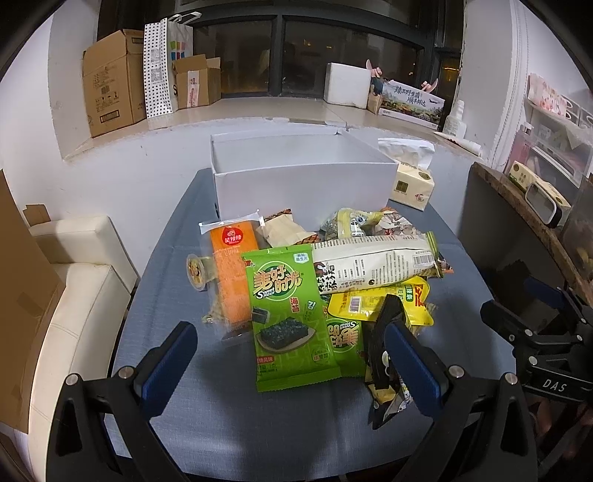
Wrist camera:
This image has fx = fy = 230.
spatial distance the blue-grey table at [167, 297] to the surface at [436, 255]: 14.1 inches
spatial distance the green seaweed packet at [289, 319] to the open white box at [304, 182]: 7.2 inches
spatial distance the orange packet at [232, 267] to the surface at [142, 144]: 19.8 inches
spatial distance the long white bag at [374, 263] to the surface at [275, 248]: 4.4 inches
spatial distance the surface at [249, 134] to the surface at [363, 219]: 11.5 inches
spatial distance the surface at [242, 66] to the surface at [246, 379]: 44.1 inches
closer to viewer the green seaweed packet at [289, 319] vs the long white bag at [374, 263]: The green seaweed packet
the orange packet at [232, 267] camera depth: 9.8 inches
